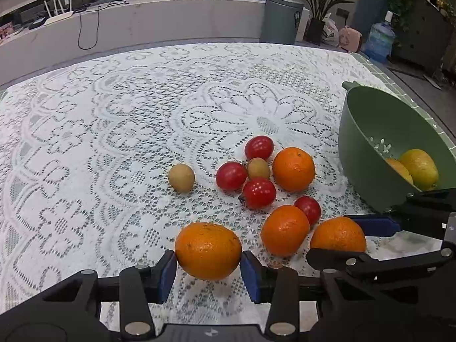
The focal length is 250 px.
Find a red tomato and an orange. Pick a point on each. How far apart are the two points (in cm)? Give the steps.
Red tomato: pixel (260, 146), depth: about 25.8 cm
Orange: pixel (206, 249), depth: about 14.2 cm
Offset across the image: about 10.1 cm
Depth offset = 25.8 - 14.2 = 11.6 cm
Distance = sqrt(offset across the image^2 + depth offset^2) = sqrt(10.1^2 + 11.6^2) = 15.4 cm
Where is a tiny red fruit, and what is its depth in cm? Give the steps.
Position in the image: (230, 176)
Edges: (224, 190), (237, 162)
Span in pixels = sqrt((237 - 224)^2 + (190 - 162)^2) = 31 px
True span: about 3.0 cm
Depth = focal length * true span / span in pixels = 250 * 3.0 / 31 = 24.2 cm
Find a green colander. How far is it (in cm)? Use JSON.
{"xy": [379, 127], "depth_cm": 30.4}
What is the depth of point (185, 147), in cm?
28.2
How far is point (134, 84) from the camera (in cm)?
35.9
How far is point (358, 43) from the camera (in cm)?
158.7
